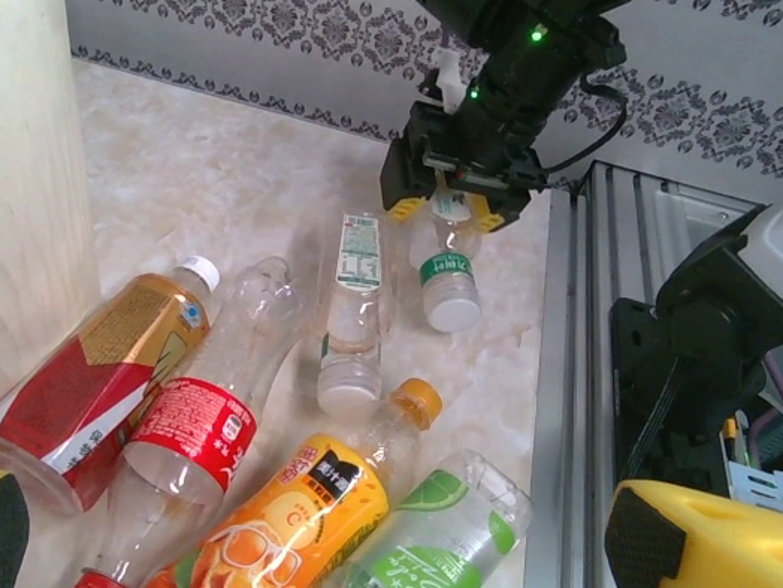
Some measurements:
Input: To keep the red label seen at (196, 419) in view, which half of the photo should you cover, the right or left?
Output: right
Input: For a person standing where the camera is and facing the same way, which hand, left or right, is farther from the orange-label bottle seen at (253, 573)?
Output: right
